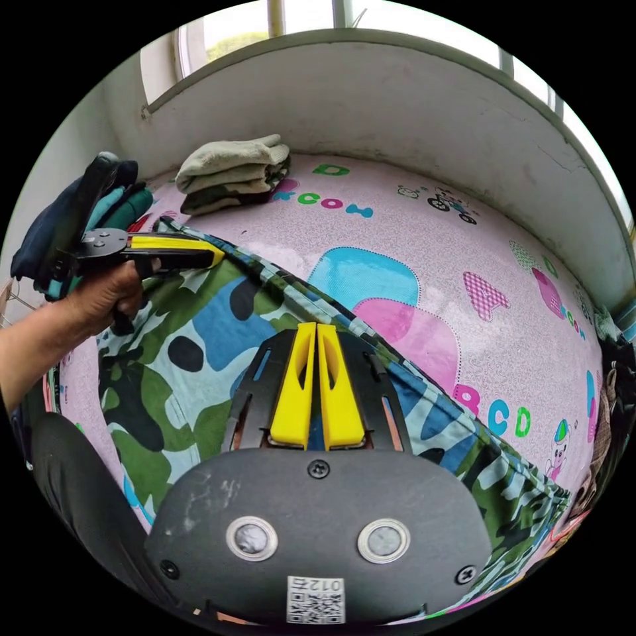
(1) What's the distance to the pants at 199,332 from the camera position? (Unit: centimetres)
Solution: The pants at 199,332 sits about 19.6 cm away.
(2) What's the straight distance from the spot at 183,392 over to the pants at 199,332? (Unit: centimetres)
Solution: Looks like 7.2 cm.
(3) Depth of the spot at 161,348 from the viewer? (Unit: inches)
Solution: That's 7.3 in.
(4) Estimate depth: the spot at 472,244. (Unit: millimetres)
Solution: Maybe 281 mm.
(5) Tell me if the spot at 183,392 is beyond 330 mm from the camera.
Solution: No.
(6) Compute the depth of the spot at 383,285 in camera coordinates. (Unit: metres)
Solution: Depth: 0.237 m.
